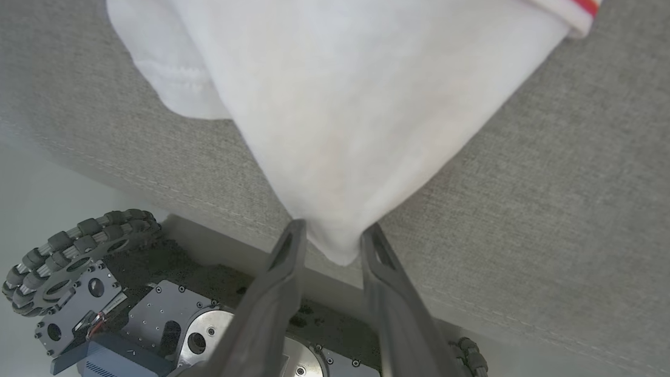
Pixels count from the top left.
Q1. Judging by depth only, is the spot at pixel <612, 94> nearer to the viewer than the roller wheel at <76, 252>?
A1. Yes

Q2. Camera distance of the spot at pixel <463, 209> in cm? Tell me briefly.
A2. About 10.4cm from the camera.

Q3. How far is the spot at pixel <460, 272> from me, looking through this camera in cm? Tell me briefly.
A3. The camera is 11.5cm from the spot at pixel <460, 272>.

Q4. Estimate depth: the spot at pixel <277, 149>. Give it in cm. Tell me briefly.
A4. 9.9cm, roughly.

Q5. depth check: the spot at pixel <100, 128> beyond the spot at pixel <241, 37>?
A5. Yes

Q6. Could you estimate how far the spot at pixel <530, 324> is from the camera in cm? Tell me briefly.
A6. The spot at pixel <530, 324> sits about 11.8cm away.

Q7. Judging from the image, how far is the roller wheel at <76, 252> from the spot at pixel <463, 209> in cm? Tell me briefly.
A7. The distance is about 41.6cm.

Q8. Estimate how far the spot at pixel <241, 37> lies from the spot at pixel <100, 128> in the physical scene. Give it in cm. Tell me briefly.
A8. It's about 9.5cm.

